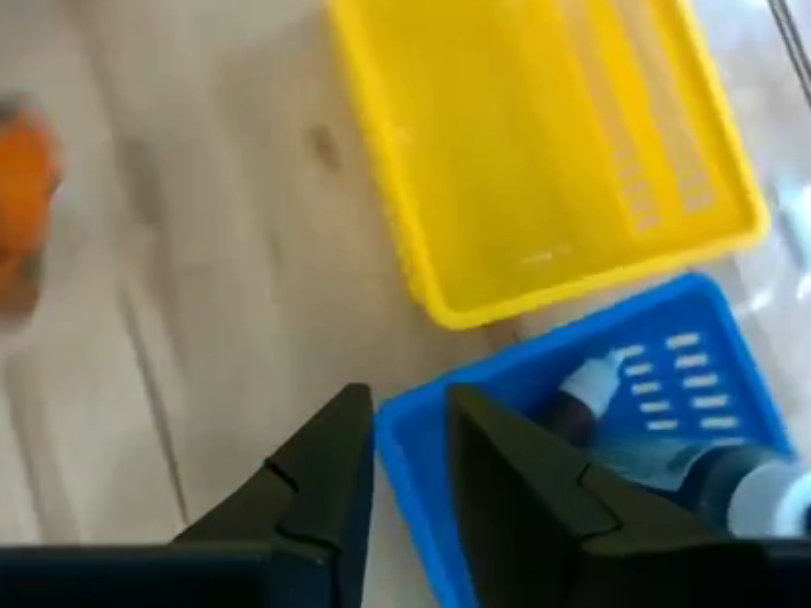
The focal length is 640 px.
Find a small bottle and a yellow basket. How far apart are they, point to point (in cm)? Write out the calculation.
Small bottle: pixel (570, 412), depth: about 21.5 cm
Yellow basket: pixel (566, 173), depth: about 24.7 cm
Difference across the image: about 8.8 cm
Depth difference = 24.7 - 21.5 = 3.2 cm
Straight-line distance = sqrt(difference across the image^2 + depth difference^2) = sqrt(8.8^2 + 3.2^2) = 9.4 cm
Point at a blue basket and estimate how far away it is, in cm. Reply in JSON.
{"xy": [692, 397], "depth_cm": 20.6}
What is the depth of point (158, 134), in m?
0.23
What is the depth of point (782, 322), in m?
0.25
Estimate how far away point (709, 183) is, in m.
0.20
